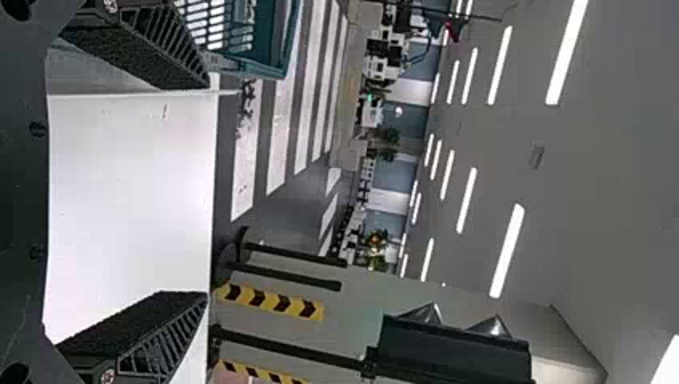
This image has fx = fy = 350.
- How far back from the lens is the spot at pixel column 311, row 21, in feet? Round it. Spell it out.
- twelve feet
- Judging by depth only, is the spot at pixel column 136, row 160 nearer to the viewer than the spot at pixel column 345, row 335? Return a boolean.
- true
- Which has the larger distance to the camera, the spot at pixel column 638, row 48 or the spot at pixel column 369, row 58?
- the spot at pixel column 369, row 58
- how far away is the spot at pixel column 516, row 34 from the camera in this shot
Answer in feet. Round it. Spell it out.
- seventeen feet
- Looking at this photo, what's the depth of the spot at pixel column 583, row 31, in feet? Round it. Spell it out.
- eleven feet
- How far do you reckon the spot at pixel column 345, row 335 is from the spot at pixel column 583, row 31, in feet? Round it. Spell it out.
- twelve feet
